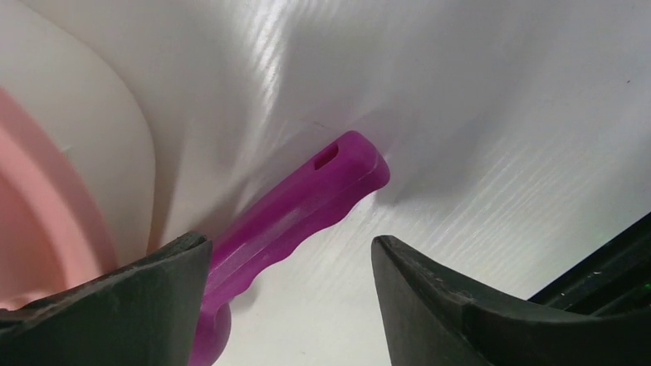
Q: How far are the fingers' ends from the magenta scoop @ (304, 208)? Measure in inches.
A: 0.7 in.
